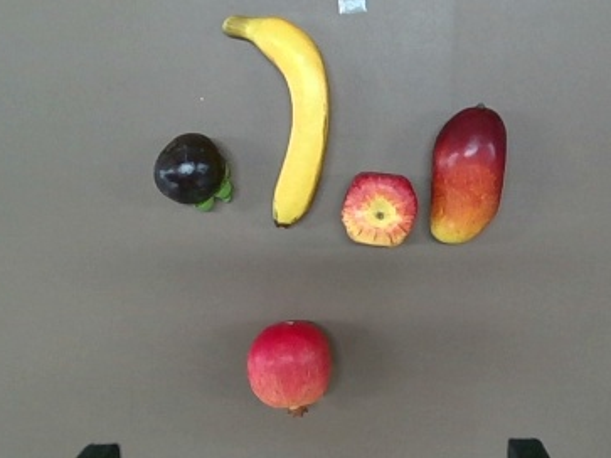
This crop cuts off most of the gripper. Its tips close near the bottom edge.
shift to point the fingers at the banana (millimeters): left: 58, up: 171
range to the banana (millimeters): 560
